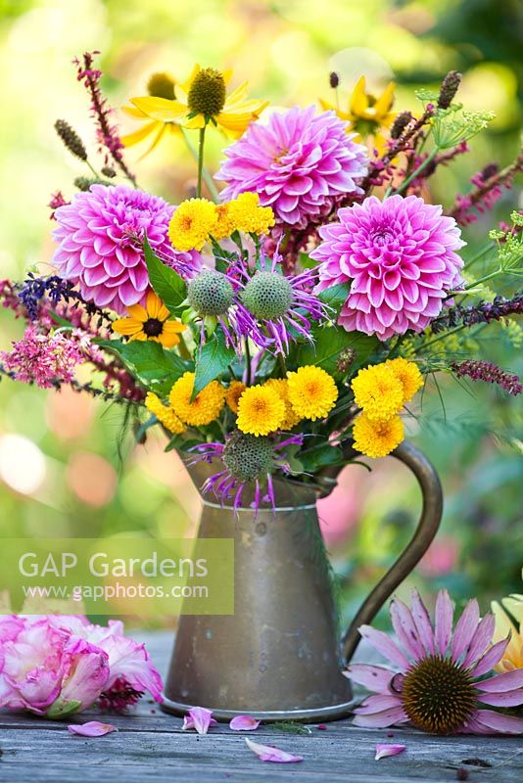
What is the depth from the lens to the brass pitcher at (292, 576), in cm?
221.9
